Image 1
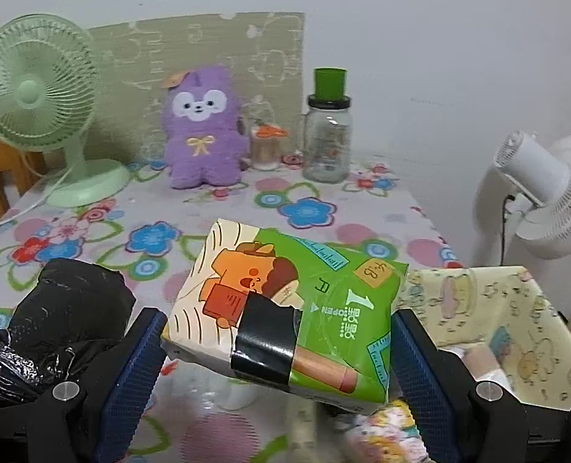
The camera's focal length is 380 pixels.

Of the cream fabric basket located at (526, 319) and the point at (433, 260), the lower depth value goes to the cream fabric basket located at (526, 319).
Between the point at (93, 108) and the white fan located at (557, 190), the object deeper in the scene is the white fan located at (557, 190).
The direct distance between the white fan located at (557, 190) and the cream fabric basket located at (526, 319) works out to 541mm.
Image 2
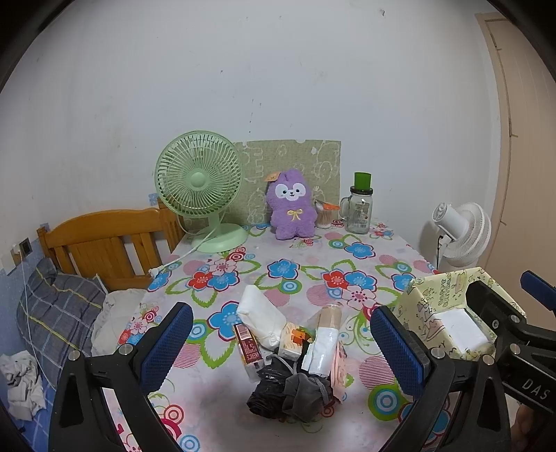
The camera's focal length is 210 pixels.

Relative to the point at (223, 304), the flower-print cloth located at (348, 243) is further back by 200mm.
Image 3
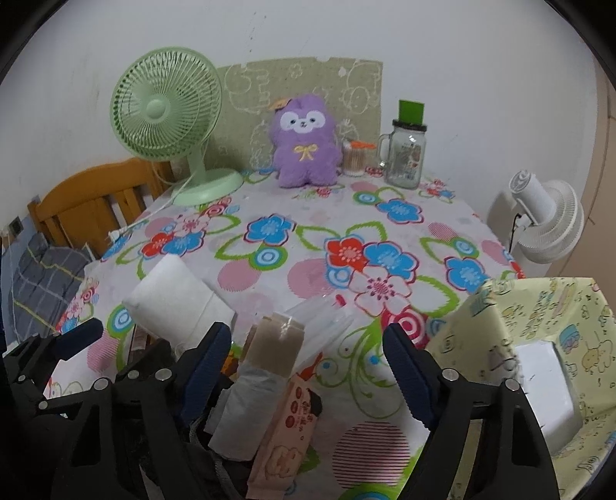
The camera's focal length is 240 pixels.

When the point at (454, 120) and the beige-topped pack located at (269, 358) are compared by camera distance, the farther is the point at (454, 120).
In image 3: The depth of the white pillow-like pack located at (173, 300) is 167mm.
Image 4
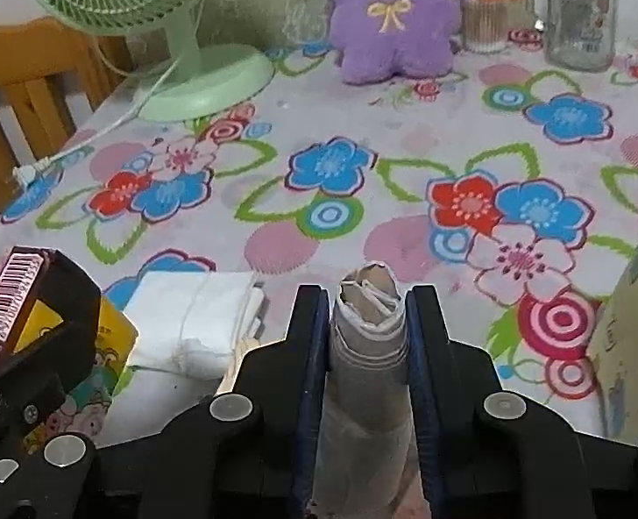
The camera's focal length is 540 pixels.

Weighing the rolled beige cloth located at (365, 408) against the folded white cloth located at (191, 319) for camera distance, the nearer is the rolled beige cloth.
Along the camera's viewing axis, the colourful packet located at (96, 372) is 164mm out.
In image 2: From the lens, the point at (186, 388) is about 226mm away.
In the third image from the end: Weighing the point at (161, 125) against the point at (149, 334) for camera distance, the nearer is the point at (149, 334).
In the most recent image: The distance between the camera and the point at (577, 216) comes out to 347mm.
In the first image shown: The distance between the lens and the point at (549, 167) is 618mm.
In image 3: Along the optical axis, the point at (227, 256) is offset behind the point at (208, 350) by 218mm.
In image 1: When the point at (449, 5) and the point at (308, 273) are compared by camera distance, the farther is the point at (449, 5).
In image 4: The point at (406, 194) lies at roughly 399mm from the camera.
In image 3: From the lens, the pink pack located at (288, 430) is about 121mm away.
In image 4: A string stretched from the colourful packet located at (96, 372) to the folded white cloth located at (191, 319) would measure 141mm.
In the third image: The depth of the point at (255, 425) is 108mm.
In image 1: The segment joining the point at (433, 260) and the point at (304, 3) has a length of 502mm.
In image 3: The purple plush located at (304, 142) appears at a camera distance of 418mm.
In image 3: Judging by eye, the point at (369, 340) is 202mm from the camera.
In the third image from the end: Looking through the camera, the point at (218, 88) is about 532mm away.
